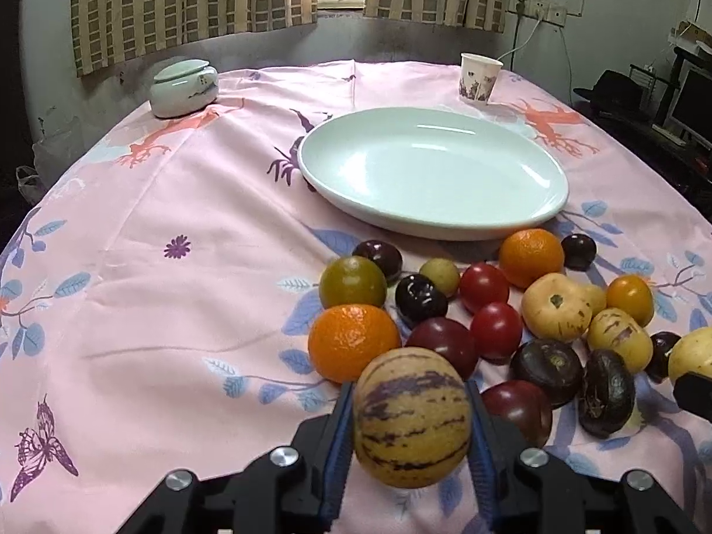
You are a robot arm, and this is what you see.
Seen from the camera, does reaching the paper cup at pixel [479, 77] from its left put the hand between the lidded ceramic jar at pixel [183, 86] and the paper cup at pixel [479, 77]?
A) yes
B) no
A
If the image were flipped top-to-bottom, would the lidded ceramic jar at pixel [183, 86] lie to the left or right of the striped yellow-and-purple melon at pixel [413, 417]?
A) left
B) right
A
Scanning the image left to right, which of the dark red plum at pixel [442, 340] or the pale yellow fruit at pixel [702, 355] would the arm reach last?
A) the pale yellow fruit
B) the dark red plum
A
If a robot used the dark red plum at pixel [442, 340]'s position as its estimate of where the pale yellow fruit at pixel [702, 355] is, which way would that estimate be off in the image, right or left?
A) left
B) right
A
Claim one says the paper cup at pixel [479, 77] is the smaller object; claim two says the striped yellow-and-purple melon at pixel [413, 417] is the smaller object. Which is wrong, claim two or claim one?
A) claim one
B) claim two
A
If pixel size alone were used to judge real size, would that method overestimate or underestimate the dark red plum at pixel [442, 340] relative to the lidded ceramic jar at pixel [183, 86]?
A) underestimate
B) overestimate
B
